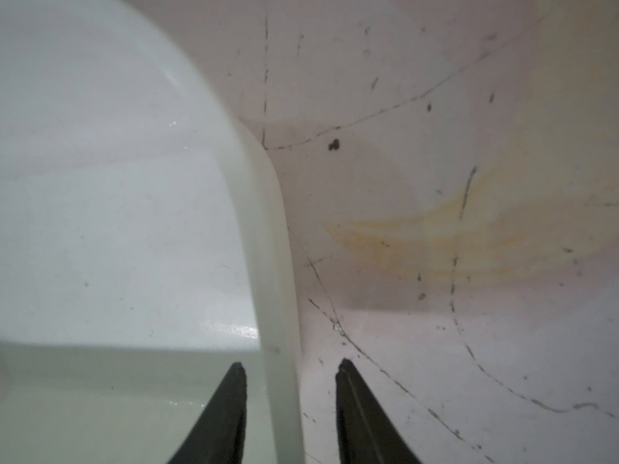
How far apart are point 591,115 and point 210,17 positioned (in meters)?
0.140

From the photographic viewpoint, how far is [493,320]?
0.114m

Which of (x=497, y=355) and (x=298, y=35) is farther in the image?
(x=497, y=355)

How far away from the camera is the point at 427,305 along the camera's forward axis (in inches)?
4.53

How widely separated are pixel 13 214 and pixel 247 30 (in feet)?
0.483

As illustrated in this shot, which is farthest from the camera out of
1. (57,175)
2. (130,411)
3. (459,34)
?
(130,411)

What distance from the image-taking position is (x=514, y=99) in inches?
3.76

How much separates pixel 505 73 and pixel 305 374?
14.0 centimetres

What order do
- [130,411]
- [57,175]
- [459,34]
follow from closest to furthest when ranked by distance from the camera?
[459,34] → [57,175] → [130,411]

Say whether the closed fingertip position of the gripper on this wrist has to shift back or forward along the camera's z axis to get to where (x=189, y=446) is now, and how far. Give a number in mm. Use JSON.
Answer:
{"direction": "back", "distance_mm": 36}

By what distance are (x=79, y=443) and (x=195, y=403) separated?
61mm

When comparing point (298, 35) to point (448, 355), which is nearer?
point (298, 35)

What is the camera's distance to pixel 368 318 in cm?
11.9

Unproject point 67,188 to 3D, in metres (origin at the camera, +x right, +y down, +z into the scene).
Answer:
(-0.116, -0.019, 0.115)

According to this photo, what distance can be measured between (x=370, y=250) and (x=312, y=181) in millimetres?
36

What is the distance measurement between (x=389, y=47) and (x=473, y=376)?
0.130m

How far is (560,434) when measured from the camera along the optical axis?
0.122m

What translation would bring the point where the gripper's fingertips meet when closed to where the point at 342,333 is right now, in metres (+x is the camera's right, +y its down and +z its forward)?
(0.022, -0.005, 0.027)

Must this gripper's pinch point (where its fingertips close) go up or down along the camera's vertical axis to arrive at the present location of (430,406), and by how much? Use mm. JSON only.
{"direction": "down", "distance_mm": 26}

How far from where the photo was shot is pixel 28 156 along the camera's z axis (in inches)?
4.40

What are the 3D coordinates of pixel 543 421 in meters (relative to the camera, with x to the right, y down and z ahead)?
(0.099, 0.076, 0.121)

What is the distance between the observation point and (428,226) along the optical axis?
108 millimetres

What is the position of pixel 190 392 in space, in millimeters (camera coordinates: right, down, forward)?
(-64, 81, 137)

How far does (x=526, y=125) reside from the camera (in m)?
0.097

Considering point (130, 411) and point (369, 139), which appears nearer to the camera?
point (369, 139)

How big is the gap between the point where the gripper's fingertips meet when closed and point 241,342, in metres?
0.040

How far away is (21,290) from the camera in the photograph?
0.442 ft
